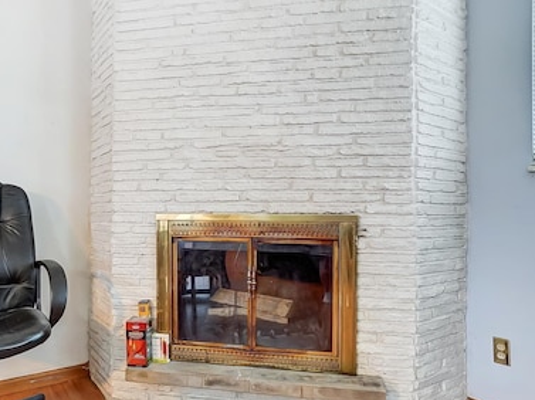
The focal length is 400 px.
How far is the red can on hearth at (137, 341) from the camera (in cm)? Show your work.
Opposite edges: (137, 316), (137, 366)
True size ≈ 24.0 cm
Size in the image = 366 - 316 = 50 px
Depth = focal length × true size / size in the image = 400 × 24.0 / 50 = 192.0 cm
